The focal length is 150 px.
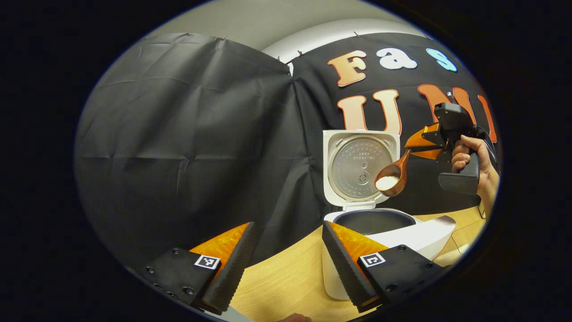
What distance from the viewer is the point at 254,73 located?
0.733m

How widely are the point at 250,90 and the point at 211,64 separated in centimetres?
30.8

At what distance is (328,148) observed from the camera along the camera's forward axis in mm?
373

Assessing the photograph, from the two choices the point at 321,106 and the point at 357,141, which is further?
the point at 321,106

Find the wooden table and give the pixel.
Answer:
[286, 277]

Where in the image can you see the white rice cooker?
(404, 235)

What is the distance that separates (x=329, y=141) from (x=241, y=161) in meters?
0.406

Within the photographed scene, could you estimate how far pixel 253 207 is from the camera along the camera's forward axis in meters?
0.636

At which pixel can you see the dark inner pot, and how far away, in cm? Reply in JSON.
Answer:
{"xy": [373, 221], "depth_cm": 32.3}

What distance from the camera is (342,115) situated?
0.710 m

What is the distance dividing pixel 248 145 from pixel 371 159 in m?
0.518

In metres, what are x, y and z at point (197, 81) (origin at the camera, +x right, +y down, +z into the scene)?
(-0.422, -0.443, 0.482)

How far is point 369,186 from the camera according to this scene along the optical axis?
36.8 cm

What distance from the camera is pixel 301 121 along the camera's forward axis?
2.920 ft

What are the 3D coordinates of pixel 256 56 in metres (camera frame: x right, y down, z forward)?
(-0.216, -0.897, 0.771)

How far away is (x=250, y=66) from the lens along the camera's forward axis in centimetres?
71.9

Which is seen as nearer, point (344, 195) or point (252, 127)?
point (344, 195)

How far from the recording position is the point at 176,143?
1.406ft

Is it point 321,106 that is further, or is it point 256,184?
point 321,106

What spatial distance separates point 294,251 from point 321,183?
499 millimetres

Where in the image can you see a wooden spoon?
(393, 176)
